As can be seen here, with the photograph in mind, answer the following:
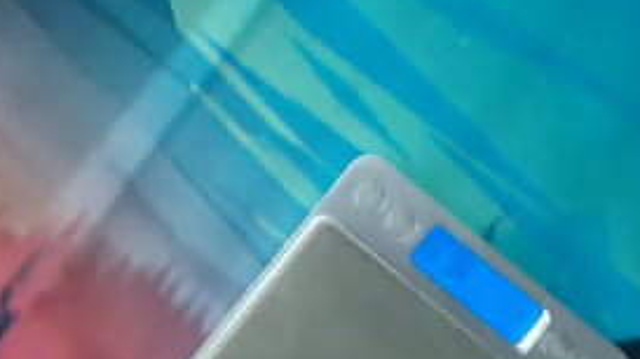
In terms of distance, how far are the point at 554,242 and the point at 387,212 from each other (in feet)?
0.175

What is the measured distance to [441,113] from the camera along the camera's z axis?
1.066 feet

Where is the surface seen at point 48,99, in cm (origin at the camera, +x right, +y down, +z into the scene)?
(-8.3, -2.4, 32.1)

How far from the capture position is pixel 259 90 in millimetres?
324

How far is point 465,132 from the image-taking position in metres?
0.325

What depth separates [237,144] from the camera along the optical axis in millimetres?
322

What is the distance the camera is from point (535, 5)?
329 millimetres

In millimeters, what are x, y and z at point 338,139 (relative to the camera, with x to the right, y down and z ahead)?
(6, -12, 323)

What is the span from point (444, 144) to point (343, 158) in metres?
0.031

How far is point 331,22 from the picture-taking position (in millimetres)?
327

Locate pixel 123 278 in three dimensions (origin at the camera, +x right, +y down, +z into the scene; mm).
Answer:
(-59, 30, 317)

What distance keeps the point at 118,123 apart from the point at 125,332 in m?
0.063

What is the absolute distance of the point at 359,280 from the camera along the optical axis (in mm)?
306

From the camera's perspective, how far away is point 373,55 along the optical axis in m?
0.326

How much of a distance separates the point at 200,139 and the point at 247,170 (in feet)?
0.056

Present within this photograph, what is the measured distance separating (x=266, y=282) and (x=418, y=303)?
45mm

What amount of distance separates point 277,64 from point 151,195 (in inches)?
2.19

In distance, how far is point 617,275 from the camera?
1.055 feet
